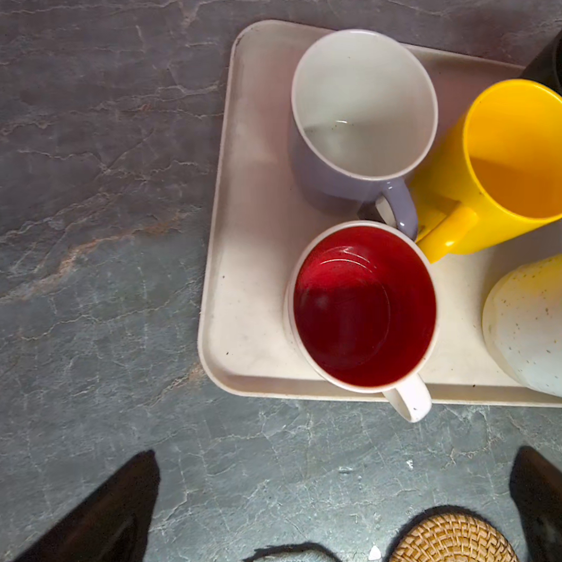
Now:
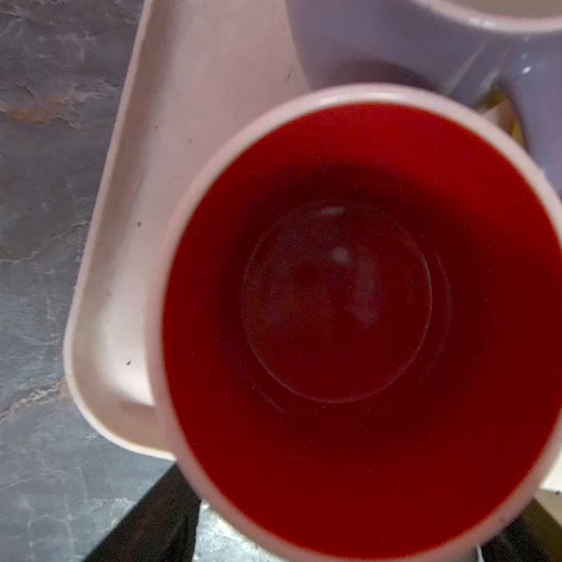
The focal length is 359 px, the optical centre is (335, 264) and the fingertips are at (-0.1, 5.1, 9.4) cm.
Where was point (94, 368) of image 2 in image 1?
[212, 358]
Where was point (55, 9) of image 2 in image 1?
[164, 173]
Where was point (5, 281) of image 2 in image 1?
[151, 321]
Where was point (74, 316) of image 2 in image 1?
[201, 331]
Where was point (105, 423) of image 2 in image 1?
[227, 385]
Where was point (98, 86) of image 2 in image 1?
[191, 209]
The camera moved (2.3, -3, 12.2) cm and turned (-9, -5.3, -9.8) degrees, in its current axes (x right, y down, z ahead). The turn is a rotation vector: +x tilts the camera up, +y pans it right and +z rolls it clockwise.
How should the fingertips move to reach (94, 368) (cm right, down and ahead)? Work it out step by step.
Match in image 1: (212, 358)
Lens distortion: small
Corrected for the turn = (212, 358) rotated by (9, 5.3, 9.8) degrees = (242, 280)
Disparity in x = 242 - 94 = 148 px
Pixels from centre = 242 - 335 = -93 px
Depth = (focal length * move right - pixels from centre * move ahead) / disparity = (359 * 2.3 - (-93) * 12.2) / 148 = (825.7 - (-1134.6)) / 148 = 1960.3 / 148 = 13.2 cm
Right of the camera: about -8.9 cm
Down from the camera: about 3.6 cm
Offset = (right, down, depth) - fingertips = (-8.9, 3.6, 13.2) - (-0.1, 5.1, 9.4) = (-8.8, -1.5, 3.8) cm
Would the fingertips close on that exact spot? no
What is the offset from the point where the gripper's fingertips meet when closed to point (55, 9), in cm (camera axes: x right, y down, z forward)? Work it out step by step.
Match in image 1: (164, 173)
Lens distortion: small
Corrected for the turn = (164, 173) rotated by (9, 5.3, 9.8) degrees = (217, 89)
Disparity in x = 217 - 55 = 162 px
Pixels from centre = 217 - 335 = -118 px
Depth = (focal length * move right - pixels from centre * move ahead) / disparity = (359 * 2.3 - (-118) * 12.2) / 162 = (825.7 - (-1439.6)) / 162 = 2265.3 / 162 = 14.0 cm
Right of the camera: about -10.9 cm
Down from the camera: about -9.3 cm
Offset = (right, down, depth) - fingertips = (-10.9, -9.3, 14.0) - (-0.1, 5.1, 9.4) = (-10.8, -14.4, 4.6) cm
Would the fingertips close on that exact spot? no
